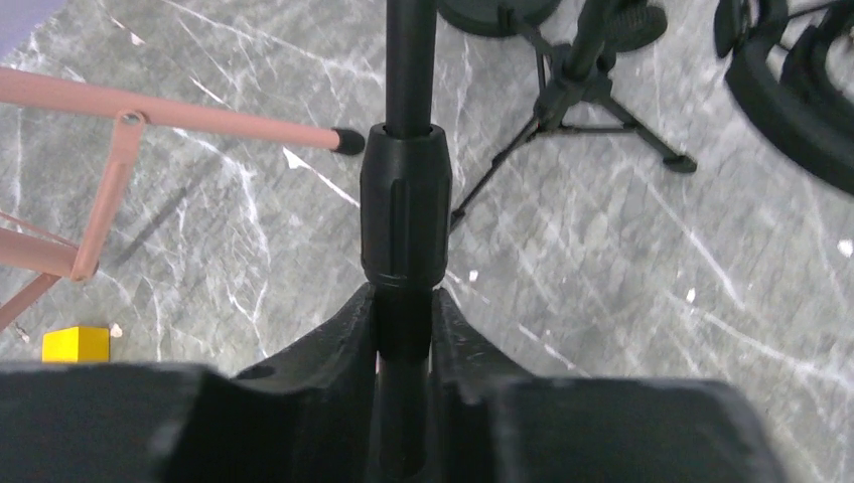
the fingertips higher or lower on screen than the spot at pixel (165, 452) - higher
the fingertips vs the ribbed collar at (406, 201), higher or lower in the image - lower
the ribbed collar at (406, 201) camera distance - 11 cm
